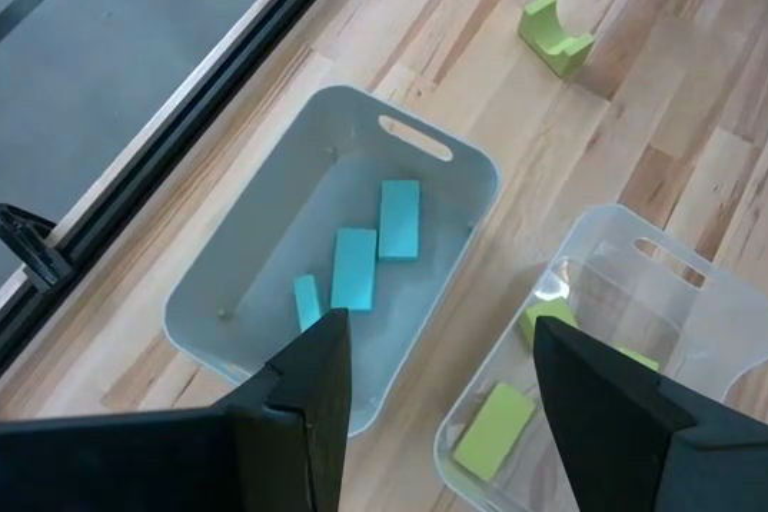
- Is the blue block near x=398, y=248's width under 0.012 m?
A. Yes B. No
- B. No
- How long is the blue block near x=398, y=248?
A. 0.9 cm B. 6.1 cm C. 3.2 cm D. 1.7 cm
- B. 6.1 cm
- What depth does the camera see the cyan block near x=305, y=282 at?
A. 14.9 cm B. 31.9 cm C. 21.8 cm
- B. 31.9 cm
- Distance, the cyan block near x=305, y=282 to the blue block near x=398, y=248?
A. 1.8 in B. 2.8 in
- B. 2.8 in
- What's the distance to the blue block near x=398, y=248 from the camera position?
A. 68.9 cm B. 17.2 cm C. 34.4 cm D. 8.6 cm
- C. 34.4 cm
